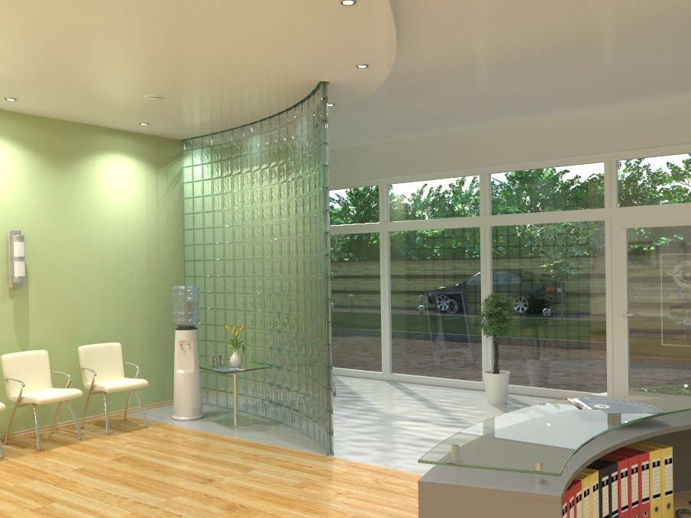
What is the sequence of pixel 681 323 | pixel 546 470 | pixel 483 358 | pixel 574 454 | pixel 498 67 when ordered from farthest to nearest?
pixel 483 358 → pixel 681 323 → pixel 498 67 → pixel 574 454 → pixel 546 470

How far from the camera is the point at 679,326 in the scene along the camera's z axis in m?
7.57

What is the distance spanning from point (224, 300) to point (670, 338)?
5194mm

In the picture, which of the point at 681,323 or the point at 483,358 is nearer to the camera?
the point at 681,323

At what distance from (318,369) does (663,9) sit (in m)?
4.11

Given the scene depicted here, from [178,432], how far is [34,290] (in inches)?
84.2

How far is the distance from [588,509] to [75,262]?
6.60m

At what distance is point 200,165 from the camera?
8505mm

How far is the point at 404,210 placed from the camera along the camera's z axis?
32.2 feet

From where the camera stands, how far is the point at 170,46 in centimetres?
508

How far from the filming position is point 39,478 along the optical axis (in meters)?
5.54

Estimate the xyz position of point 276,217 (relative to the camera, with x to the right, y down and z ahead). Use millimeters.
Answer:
(-746, -455, 7378)

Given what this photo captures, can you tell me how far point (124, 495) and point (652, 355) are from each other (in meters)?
5.89

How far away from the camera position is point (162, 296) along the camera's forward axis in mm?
8452

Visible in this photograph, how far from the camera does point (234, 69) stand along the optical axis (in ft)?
18.6

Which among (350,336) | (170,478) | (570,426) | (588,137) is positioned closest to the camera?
(570,426)

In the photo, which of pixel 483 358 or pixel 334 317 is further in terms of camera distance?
pixel 334 317

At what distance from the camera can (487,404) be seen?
8.11 m

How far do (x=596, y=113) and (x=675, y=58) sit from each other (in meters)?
2.00

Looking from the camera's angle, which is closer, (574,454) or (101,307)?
(574,454)

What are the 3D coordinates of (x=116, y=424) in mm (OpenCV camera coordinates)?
(-2518, 1822, 7448)

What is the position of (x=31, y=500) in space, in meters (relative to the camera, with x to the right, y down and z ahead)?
(-2.32, 1.79, 5.01)

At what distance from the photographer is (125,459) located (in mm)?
6053
